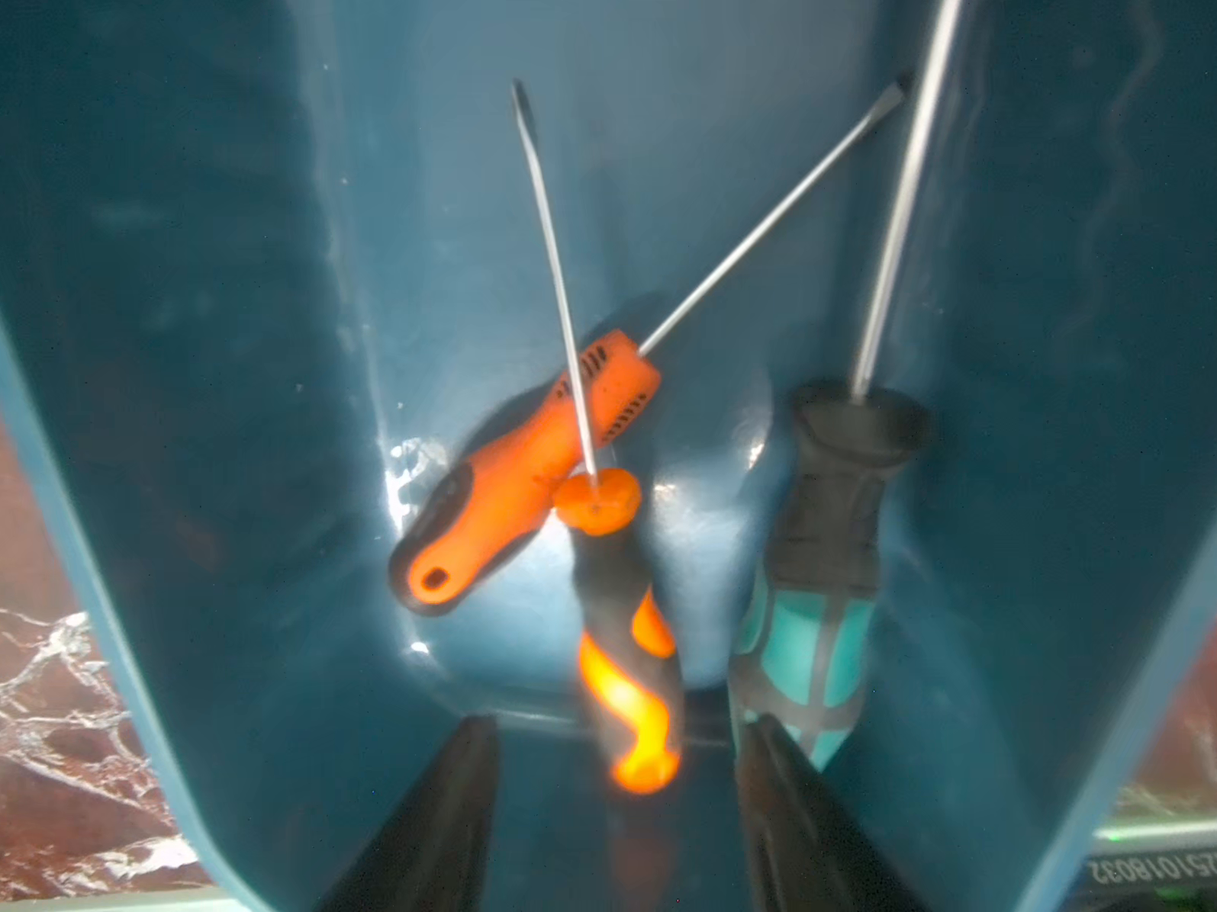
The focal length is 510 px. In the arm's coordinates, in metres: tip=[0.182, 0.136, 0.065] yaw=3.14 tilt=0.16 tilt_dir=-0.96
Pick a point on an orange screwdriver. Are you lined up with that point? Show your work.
Orange screwdriver: at (630, 653)
Where the gripper would land: (632, 620)
Error right in the image ~ -0.001 m
Error up in the image ~ -0.009 m
Image right, in the arm's axes = (cos(yaw), sin(yaw)) = (cos(3.14), sin(3.14)) = (-1.000, 0.002)
Image up, in the arm's axes = (-sin(yaw), cos(yaw)) = (-0.002, -1.000)
Move = error right * image right + error up * image up = -0.001 * (-1.000, 0.002) + (-0.009) * (-0.002, -1.000) = (0.001, 0.009) m
Target = tip + move = (0.182, 0.136) + (0.001, 0.009) = (0.183, 0.145) m
Distance to move = sqrt(0.001**2 + 0.009**2) = 0.009 m
Lined up (within 0.02 m)? 0.009 < 0.02, so yes
